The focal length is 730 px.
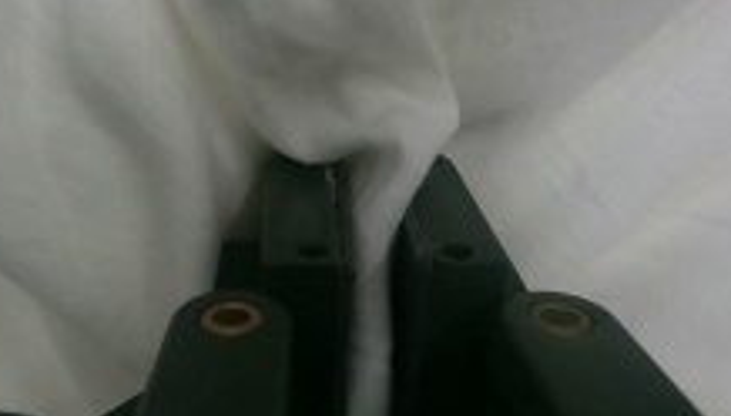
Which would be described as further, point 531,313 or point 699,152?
point 699,152

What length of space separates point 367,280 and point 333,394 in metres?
0.01

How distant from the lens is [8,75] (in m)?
0.09

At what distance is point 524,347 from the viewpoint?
0.217ft

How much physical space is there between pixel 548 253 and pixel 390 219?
3.3 cm

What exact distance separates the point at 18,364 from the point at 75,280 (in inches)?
0.78

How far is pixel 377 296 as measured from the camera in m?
0.09

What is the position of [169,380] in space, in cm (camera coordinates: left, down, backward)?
(1.7, 1.5, -6.2)

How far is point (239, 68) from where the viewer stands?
0.10 metres

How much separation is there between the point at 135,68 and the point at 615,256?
7.6 cm

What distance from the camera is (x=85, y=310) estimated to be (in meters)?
0.10

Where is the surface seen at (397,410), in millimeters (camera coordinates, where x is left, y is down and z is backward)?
(-3, 22, -82)

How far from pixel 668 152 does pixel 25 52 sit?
9.6 cm

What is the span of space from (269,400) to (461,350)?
24mm

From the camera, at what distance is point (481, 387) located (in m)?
0.08

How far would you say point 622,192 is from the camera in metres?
0.12

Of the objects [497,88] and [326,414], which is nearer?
[326,414]

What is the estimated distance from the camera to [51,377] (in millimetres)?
103

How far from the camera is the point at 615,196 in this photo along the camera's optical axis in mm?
114

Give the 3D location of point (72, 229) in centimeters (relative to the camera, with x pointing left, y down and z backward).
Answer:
(4.0, 0.3, -9.5)

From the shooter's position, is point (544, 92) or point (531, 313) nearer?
point (531, 313)
